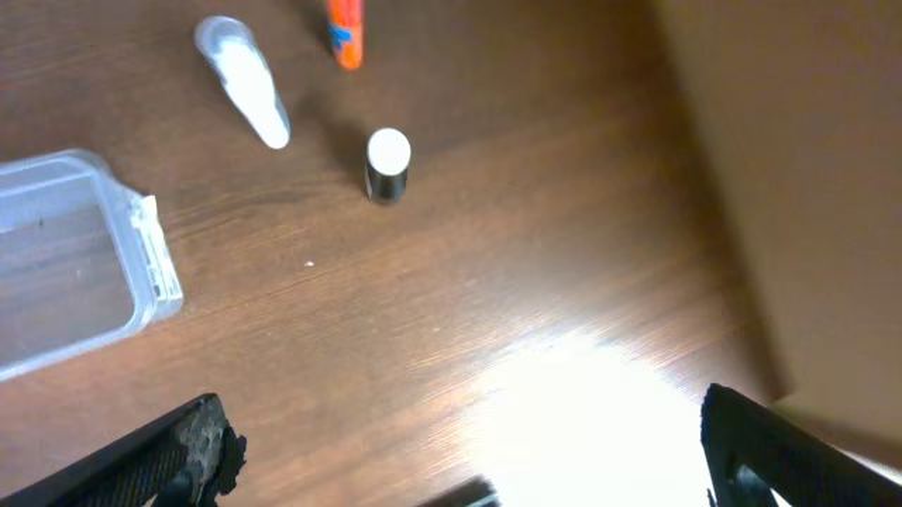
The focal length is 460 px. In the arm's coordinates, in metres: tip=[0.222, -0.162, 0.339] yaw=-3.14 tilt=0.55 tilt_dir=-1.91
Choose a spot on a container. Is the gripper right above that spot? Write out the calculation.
Container: pixel (89, 280)
Spot straight below the gripper: (374, 321)
Gap right in the picture ≈ -0.246 m
Gap up in the picture ≈ 0.034 m
Picture right, in the arm's axes = (cos(yaw), sin(yaw)) = (cos(-3.14), sin(-3.14)) = (-1.000, -0.002)
Picture up, in the arm's axes = (-sin(yaw), cos(yaw)) = (0.002, -1.000)
Move = gap right × picture right + gap up × picture up = -0.246 × (-1.000, -0.002) + 0.034 × (0.002, -1.000) = (0.246, -0.034) m
Target = tip + move = (0.222, -0.162) + (0.246, -0.034) = (0.468, -0.196) m
Length of the move = √(0.246² + (-0.034)²) = 0.248 m
Lined up (within 0.02 m)? 0.248 ≥ 0.02, so no
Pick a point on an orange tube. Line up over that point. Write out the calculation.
Orange tube: pixel (348, 49)
Spot straight below the gripper: (374, 321)
Gap right in the picture ≈ -0.030 m
Gap up in the picture ≈ 0.242 m
Picture right, in the arm's axes = (cos(yaw), sin(yaw)) = (cos(-3.14), sin(-3.14)) = (-1.000, -0.002)
Picture up, in the arm's axes = (-sin(yaw), cos(yaw)) = (0.002, -1.000)
Move = gap right × picture right + gap up × picture up = -0.030 × (-1.000, -0.002) + 0.242 × (0.002, -1.000) = (0.030, -0.242) m
Target = tip + move = (0.222, -0.162) + (0.030, -0.242) = (0.252, -0.404) m
Length of the move = √(0.030² + (-0.242)²) = 0.244 m
Lined up before moving (within 0.02 m)? 0.244 ≥ 0.02, so no
